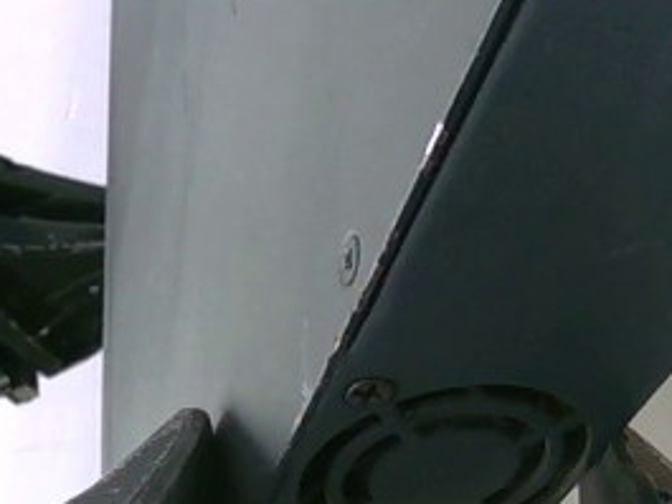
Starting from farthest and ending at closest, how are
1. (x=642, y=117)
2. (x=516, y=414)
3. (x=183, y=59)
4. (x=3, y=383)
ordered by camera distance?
(x=3, y=383), (x=183, y=59), (x=516, y=414), (x=642, y=117)

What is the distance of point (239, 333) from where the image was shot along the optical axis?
143 millimetres

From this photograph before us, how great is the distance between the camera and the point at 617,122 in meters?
0.084

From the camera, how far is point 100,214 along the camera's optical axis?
41.4cm

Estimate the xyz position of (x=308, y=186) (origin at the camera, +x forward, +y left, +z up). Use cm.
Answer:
(11.9, 0.3, 0.8)

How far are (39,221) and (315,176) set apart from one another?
29.4 centimetres

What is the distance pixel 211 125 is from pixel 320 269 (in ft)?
0.260

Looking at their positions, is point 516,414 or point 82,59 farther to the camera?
point 82,59

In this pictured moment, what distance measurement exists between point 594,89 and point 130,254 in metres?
0.211

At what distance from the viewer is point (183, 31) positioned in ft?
0.752

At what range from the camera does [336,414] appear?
4.37 inches

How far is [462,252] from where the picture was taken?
0.094 m

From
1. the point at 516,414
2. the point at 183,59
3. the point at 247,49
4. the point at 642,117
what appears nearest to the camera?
the point at 642,117

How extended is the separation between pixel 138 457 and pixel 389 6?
61 mm

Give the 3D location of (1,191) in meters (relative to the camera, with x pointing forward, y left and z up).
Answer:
(0.396, 0.127, 0.023)

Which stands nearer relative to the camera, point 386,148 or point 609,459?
point 386,148

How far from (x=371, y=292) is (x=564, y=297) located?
0.020 metres

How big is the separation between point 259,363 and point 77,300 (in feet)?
0.955

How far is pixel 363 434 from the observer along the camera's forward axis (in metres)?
0.115

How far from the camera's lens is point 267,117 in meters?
0.143

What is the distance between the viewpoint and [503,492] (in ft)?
0.424

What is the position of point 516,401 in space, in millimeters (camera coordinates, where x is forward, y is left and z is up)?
(114, -21, -17)

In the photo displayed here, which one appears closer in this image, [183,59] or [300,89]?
[300,89]
